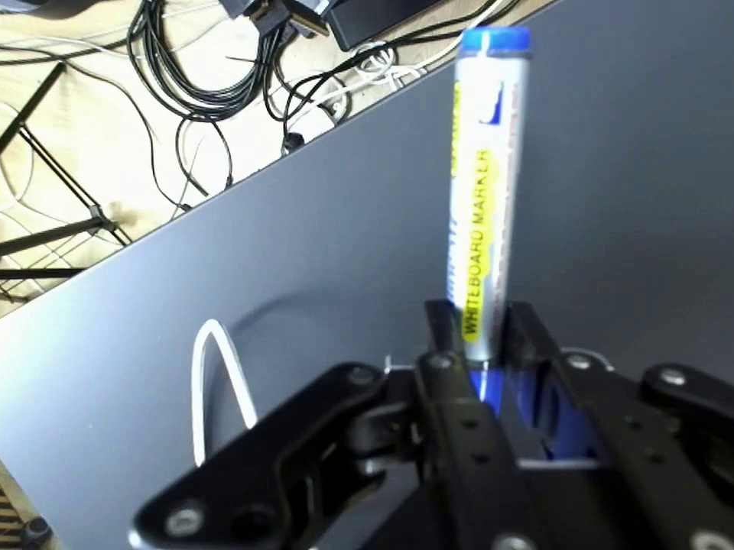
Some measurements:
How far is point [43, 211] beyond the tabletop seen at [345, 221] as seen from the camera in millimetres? 1134
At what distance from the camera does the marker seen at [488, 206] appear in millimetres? 147
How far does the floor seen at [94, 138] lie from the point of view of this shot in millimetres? 1348
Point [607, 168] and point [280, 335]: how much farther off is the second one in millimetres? 52
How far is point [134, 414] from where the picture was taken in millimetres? 337
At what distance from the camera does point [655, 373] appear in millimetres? 121
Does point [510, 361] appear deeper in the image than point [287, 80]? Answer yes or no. no
